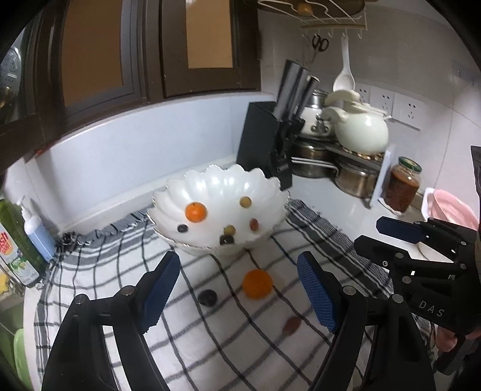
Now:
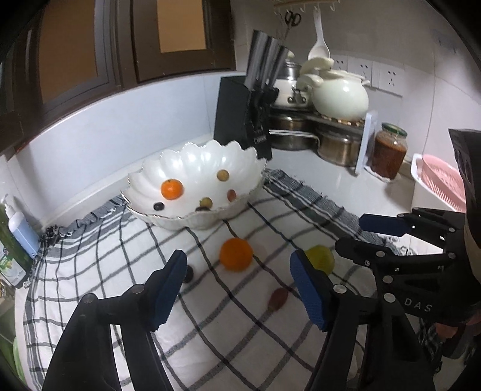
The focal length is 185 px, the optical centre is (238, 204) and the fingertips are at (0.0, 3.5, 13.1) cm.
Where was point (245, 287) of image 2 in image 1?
[263, 313]
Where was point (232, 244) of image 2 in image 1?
[254, 274]
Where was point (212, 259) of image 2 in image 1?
[234, 286]
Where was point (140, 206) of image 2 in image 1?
[164, 226]
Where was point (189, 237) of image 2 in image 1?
[212, 263]
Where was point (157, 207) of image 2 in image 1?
[181, 229]
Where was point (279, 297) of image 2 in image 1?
[292, 324]
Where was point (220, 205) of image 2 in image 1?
[243, 234]
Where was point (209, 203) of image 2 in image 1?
[233, 231]
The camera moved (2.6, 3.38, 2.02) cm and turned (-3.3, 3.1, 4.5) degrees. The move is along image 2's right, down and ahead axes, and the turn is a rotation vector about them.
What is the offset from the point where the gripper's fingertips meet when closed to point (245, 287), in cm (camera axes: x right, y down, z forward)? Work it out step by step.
In image 1: (263, 313)
Lens distortion: too large to triangulate
Estimated depth ≈ 22.2 cm
Right of the camera ≈ 0.9 cm
Down from the camera ≈ 10.7 cm
From the fingertips = (right, down, depth) - fingertips = (0.9, 10.7, 22.2) - (0.0, 3.5, 13.1) = (0.9, 7.2, 9.1) cm
Would the fingertips close on that exact spot? no
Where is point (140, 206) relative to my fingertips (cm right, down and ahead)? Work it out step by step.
In image 1: (164, 226)
Lens distortion: too large to triangulate
Estimated depth ≈ 31.6 cm
Right of the camera ≈ -18.5 cm
Down from the camera ≈ 0.4 cm
From the fingertips = (right, down, depth) - fingertips = (-18.5, 0.4, 31.6) - (0.0, 3.5, 13.1) = (-18.5, -3.1, 18.5) cm
Would the fingertips close on that exact spot? no
